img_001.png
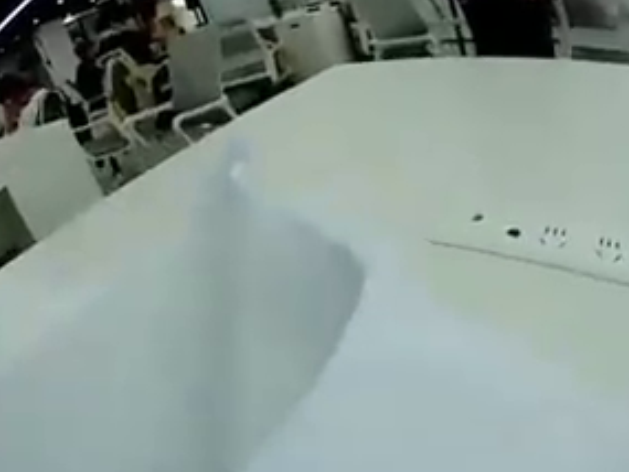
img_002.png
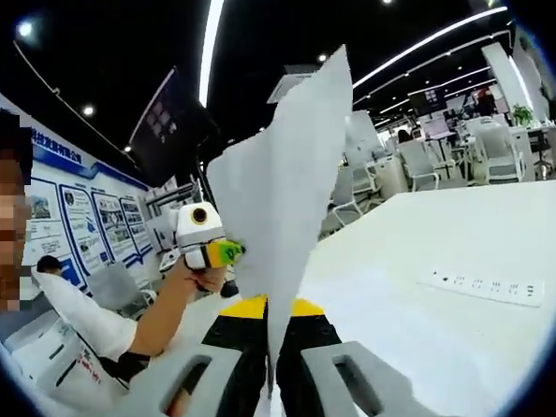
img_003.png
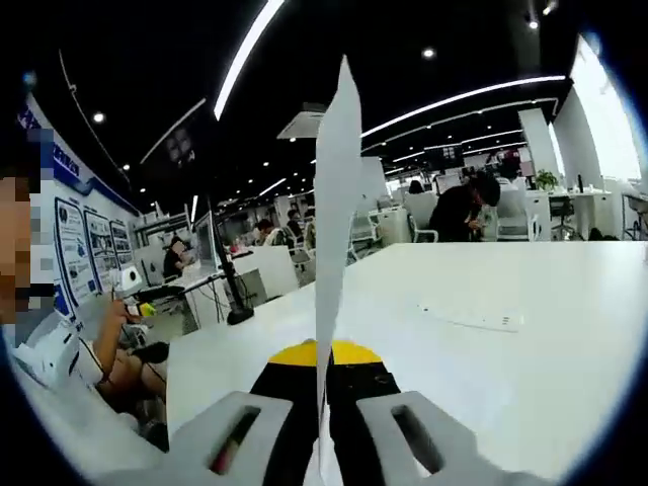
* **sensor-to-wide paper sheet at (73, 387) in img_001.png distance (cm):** 25.9
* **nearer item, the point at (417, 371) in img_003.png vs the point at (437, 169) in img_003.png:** point at (417, 371) in img_003.png
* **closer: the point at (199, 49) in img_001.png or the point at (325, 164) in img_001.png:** point at (325, 164) in img_001.png
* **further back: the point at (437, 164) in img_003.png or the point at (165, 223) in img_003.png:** point at (165, 223) in img_003.png
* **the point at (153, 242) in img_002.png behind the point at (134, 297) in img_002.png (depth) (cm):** 245.7
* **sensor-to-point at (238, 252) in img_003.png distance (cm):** 267.1
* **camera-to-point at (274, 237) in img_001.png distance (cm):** 37.2
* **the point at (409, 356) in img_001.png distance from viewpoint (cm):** 23.3
